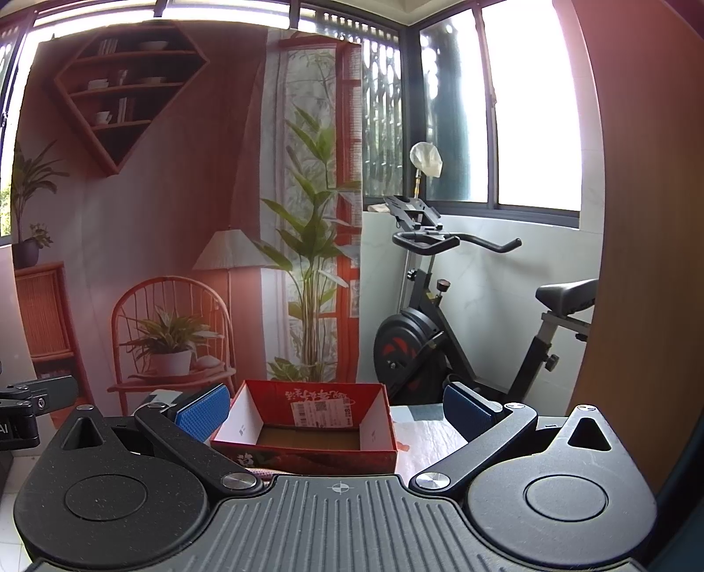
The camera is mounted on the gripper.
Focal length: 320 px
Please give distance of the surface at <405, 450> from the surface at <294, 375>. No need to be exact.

65cm

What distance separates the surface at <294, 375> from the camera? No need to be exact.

122cm

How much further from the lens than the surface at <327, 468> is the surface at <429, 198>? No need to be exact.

130cm

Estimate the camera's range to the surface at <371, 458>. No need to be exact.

48cm

